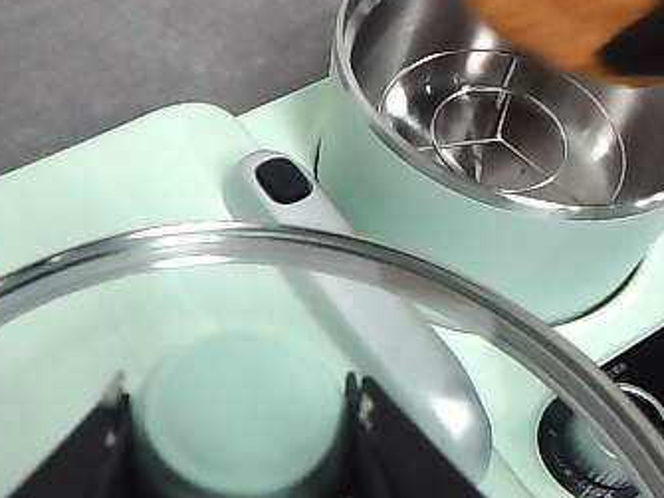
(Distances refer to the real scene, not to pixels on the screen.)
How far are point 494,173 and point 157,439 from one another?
0.34 meters

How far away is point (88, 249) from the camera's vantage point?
0.608 feet

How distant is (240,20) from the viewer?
0.56 m

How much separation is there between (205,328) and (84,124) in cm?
23.0

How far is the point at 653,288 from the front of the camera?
1.338 ft

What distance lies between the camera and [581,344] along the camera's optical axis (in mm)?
386

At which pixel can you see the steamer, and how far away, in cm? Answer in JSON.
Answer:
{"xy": [524, 139], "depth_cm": 42.9}

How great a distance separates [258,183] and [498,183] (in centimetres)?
13.8

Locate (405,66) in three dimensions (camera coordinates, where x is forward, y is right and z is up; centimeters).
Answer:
(40.7, 3.3, 8.2)

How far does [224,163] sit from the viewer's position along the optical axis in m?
0.39

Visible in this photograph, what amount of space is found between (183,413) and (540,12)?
15.5cm

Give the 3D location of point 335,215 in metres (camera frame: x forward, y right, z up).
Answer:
(0.333, 0.001, 0.012)

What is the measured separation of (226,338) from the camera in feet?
0.40

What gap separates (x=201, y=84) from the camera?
522 millimetres

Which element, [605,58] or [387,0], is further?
[387,0]

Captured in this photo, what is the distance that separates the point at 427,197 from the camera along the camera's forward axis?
1.116ft

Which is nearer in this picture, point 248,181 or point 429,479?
point 429,479

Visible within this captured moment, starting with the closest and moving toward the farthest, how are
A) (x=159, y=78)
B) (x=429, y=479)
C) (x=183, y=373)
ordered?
(x=429, y=479) → (x=183, y=373) → (x=159, y=78)
